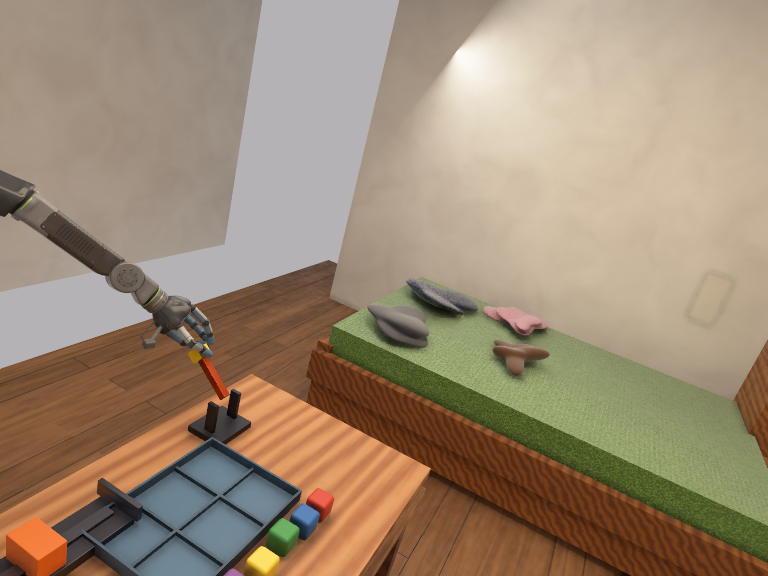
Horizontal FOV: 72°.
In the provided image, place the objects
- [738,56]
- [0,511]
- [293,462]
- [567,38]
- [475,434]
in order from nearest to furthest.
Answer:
[293,462]
[0,511]
[475,434]
[738,56]
[567,38]

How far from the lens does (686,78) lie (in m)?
2.977

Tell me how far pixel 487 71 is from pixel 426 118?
495 millimetres

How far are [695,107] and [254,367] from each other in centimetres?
290.0

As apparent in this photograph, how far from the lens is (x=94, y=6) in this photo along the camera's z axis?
3030 millimetres

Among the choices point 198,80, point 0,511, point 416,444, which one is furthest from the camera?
point 198,80

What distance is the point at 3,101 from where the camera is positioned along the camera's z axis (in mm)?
2794

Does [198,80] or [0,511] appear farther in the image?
[198,80]

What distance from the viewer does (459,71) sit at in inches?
137.51

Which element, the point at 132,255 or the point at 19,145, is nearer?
the point at 19,145

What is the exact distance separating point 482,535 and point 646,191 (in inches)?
85.99

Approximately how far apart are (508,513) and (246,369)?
1592mm

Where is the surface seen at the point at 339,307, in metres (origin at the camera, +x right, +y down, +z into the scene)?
(-0.350, 0.153, 4.195)

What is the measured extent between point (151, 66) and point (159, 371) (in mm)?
2040

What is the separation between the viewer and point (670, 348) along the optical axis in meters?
3.314

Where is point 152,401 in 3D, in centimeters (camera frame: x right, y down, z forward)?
(-112.4, 55.1, 258.9)

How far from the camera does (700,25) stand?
289.8 cm

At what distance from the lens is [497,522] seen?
241.7 centimetres

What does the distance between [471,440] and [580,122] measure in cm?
206.2

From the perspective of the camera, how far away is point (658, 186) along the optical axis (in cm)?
315.0

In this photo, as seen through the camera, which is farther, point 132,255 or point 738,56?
point 132,255

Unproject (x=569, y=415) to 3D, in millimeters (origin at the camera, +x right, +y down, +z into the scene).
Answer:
(840, 578, 2417)

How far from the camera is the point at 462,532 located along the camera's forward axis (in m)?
2.306
